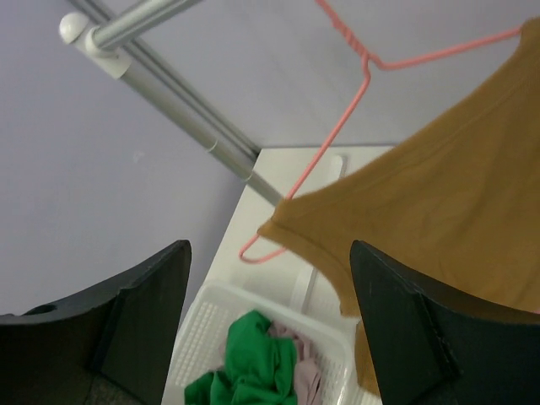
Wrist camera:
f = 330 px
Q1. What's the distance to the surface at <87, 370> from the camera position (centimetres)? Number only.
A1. 6.8

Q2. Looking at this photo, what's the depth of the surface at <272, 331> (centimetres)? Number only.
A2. 57.0

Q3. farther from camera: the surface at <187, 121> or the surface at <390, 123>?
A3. surface at <390, 123>

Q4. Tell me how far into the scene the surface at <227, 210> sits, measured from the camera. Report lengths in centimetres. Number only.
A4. 92.4

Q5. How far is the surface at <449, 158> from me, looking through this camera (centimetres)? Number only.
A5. 26.2

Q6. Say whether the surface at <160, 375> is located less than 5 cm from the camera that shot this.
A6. no

